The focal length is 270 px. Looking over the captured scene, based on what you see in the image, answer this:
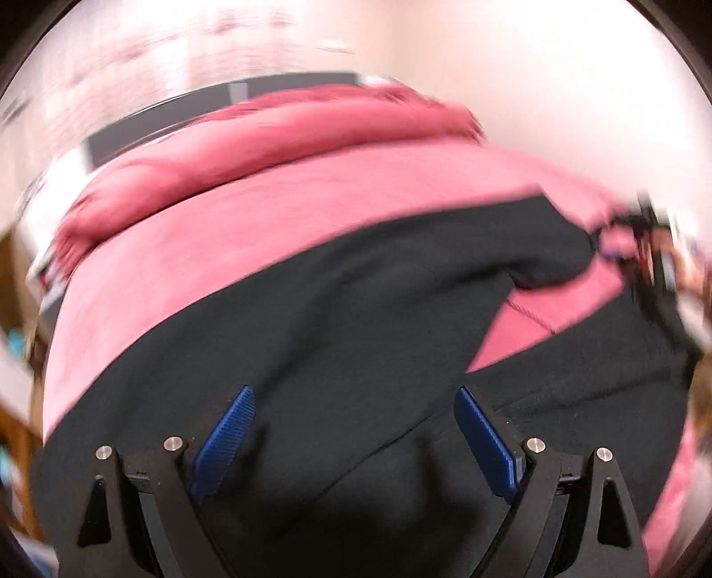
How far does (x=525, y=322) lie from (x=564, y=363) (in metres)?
0.053

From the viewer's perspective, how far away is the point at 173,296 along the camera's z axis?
0.272 metres

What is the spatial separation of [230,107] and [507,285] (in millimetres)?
1323

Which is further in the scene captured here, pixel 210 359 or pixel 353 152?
pixel 353 152

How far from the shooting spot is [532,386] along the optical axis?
0.171 metres

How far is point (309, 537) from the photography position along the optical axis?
102 millimetres

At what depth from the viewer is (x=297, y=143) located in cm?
64.1

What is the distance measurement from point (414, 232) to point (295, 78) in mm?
1805

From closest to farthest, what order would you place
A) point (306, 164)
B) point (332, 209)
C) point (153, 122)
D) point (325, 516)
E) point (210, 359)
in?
point (325, 516), point (210, 359), point (332, 209), point (306, 164), point (153, 122)

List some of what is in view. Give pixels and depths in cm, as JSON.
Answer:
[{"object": "black pants", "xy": [356, 289], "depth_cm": 22.7}, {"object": "pink bed sheet", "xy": [222, 222], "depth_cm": 40.2}, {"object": "dark headboard", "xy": [177, 116], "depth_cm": 98.8}, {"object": "rolled pink duvet", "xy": [289, 129], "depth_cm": 61.5}]

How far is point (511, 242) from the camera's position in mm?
266

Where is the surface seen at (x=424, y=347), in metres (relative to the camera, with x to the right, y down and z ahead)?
(0.052, 0.027, 0.195)

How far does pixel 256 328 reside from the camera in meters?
0.198

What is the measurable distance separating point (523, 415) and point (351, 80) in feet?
7.331

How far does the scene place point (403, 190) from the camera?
1.458ft

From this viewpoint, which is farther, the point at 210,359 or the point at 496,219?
the point at 496,219

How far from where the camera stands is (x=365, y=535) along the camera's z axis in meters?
0.102

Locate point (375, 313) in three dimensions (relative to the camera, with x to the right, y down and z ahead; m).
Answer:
(0.016, 0.002, 0.197)
